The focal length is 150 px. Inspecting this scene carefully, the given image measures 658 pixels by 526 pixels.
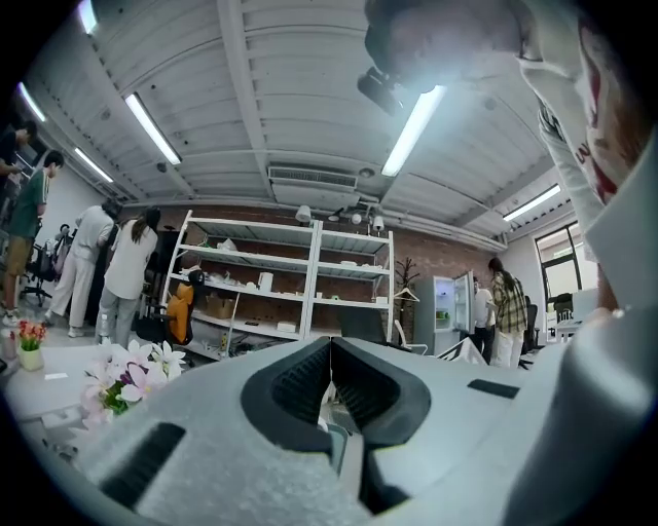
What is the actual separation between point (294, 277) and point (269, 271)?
0.42 m

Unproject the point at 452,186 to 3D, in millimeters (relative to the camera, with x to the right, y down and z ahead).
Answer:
(2100, -1285, 2086)

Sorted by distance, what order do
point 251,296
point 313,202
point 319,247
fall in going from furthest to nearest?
point 313,202, point 251,296, point 319,247

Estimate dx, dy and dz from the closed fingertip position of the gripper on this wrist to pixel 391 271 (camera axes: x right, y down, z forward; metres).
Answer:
(0.790, 0.081, 1.826)

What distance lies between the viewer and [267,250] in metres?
2.52

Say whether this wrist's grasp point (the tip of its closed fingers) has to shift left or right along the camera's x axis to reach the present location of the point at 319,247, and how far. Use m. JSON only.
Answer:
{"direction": "left", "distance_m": 0.141}

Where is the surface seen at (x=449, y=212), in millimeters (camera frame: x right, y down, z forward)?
(2518, -1039, 2704)

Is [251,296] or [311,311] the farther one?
[251,296]

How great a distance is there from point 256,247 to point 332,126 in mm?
2145

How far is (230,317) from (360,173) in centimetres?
255.8

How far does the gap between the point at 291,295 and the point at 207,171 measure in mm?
2885

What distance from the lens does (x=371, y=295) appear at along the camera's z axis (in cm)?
248.3

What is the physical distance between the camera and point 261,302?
2286 millimetres

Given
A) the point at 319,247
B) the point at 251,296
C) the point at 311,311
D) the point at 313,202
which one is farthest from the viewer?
the point at 313,202

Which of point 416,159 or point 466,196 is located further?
point 466,196

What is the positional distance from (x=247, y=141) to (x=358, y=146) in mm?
1584

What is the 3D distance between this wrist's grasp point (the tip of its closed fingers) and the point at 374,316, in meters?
1.66

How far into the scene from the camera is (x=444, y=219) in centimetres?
296.5

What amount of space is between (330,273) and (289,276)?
2.192ft

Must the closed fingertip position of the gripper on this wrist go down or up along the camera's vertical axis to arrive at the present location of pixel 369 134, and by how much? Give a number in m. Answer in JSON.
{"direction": "up", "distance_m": 1.657}

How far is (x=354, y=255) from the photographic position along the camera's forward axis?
2.67 metres

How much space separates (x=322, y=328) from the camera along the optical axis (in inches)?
88.77

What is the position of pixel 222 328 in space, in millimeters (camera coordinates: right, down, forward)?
(-1689, 1056, 2049)

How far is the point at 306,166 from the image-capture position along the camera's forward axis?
87.42 inches

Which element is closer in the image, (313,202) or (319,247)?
(319,247)

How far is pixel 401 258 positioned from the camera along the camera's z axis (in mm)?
2786

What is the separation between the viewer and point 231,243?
84.98 inches
